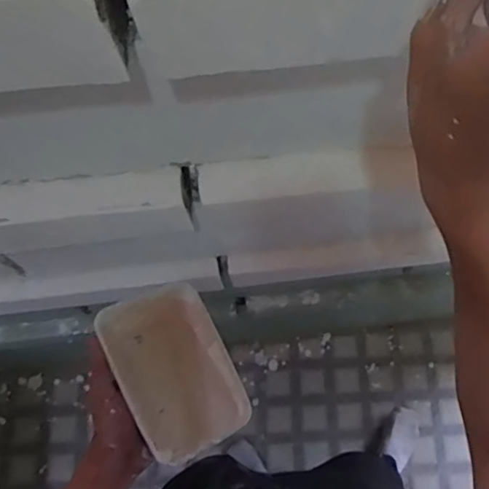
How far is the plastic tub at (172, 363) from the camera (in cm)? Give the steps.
Edges: (139, 296), (209, 448)
True size ≈ 17.3 cm
Size in pixels = √((209 - 139)² + (448 - 296)²) = 167 px
Focal length ≈ 540 px
Depth = focal length × true size / size in pixels = 540 × 17.3 / 167 = 55.9 cm
